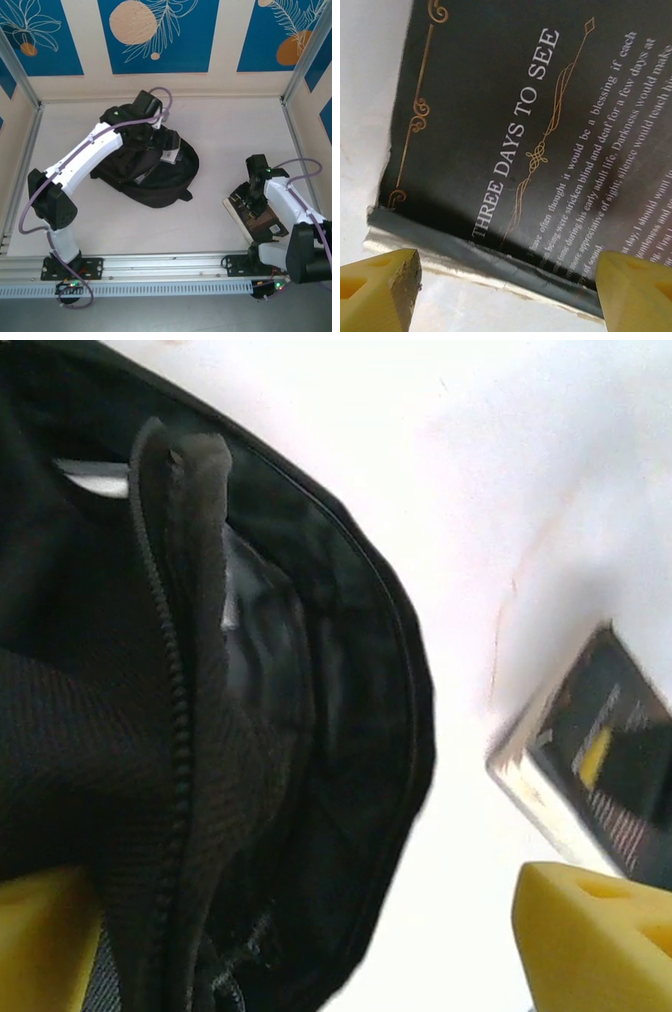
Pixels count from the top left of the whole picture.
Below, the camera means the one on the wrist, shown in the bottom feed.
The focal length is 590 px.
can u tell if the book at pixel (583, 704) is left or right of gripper It's right for the book at pixel (583, 704).
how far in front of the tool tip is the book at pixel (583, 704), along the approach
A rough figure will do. Estimated 0.29 m.
